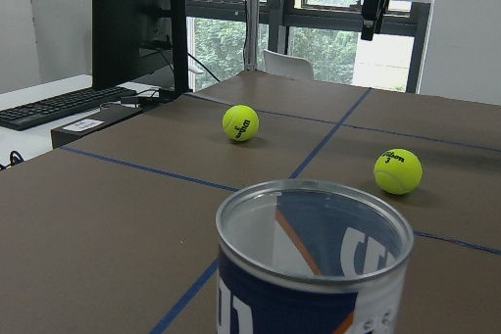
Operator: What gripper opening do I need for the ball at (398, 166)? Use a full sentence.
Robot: The ball at (398, 166) measures 6.8 cm across.
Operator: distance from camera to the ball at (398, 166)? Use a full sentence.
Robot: The camera sees the ball at (398, 166) at a depth of 65.3 cm.
